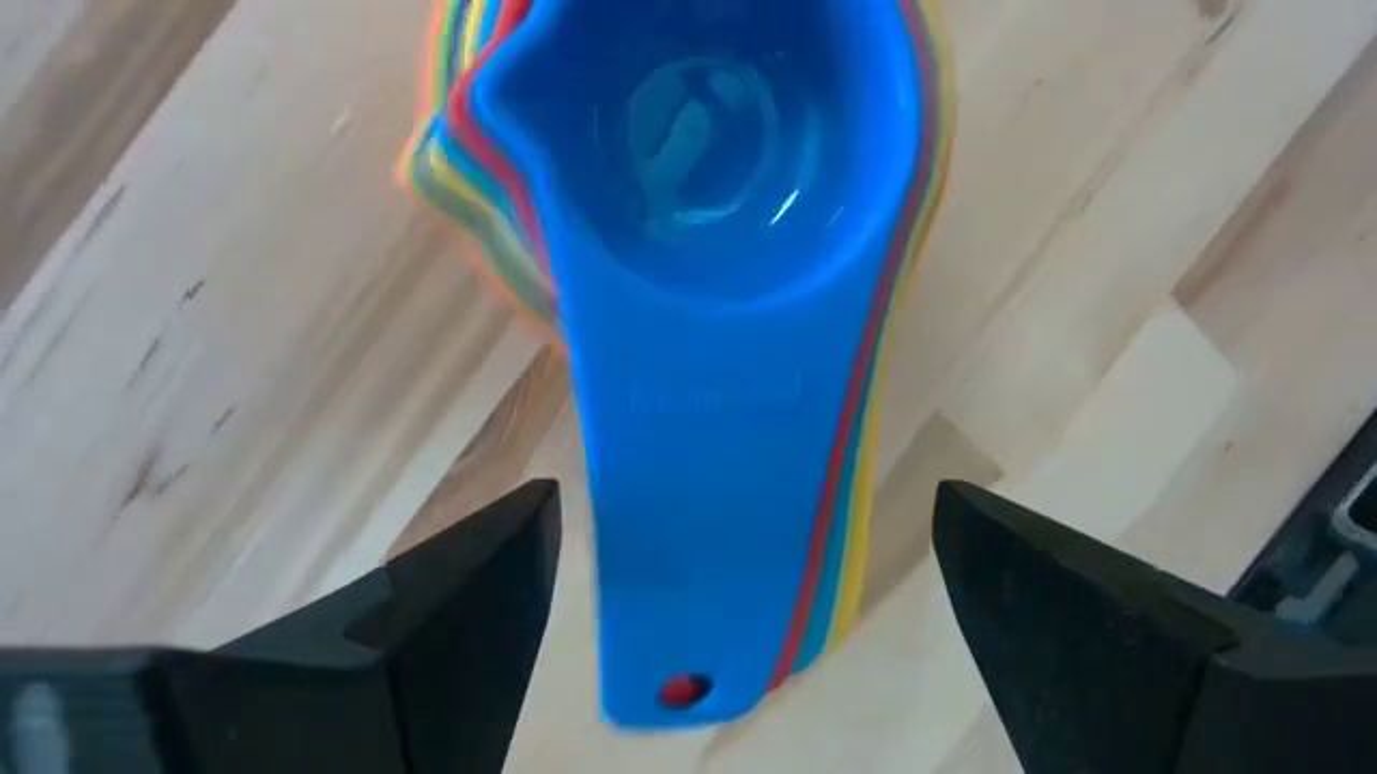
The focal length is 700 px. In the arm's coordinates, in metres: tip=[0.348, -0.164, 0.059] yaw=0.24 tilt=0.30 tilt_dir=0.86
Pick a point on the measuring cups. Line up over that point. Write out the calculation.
Measuring cups: at (711, 175)
Where the gripper would land: (757, 514)
Offset right in the picture ≈ -0.007 m
Offset up in the picture ≈ 0.052 m
Picture right, in the arm's axes = (cos(yaw), sin(yaw)) = (cos(0.24), sin(0.24)) = (0.971, 0.238)
Picture up, in the arm's axes = (-sin(yaw), cos(yaw)) = (-0.238, 0.971)
Move = offset right × picture right + offset up × picture up = -0.007 × (0.971, 0.238) + 0.052 × (-0.238, 0.971) = (-0.019, 0.049) m
New position = tip + move = (0.348, -0.164) + (-0.019, 0.049) = (0.329, -0.115) m
Distance to move = √((-0.019)² + 0.049²) = 0.053 m
Lined up before the move (within 0.02 m)? 0.053 ≥ 0.02, so no
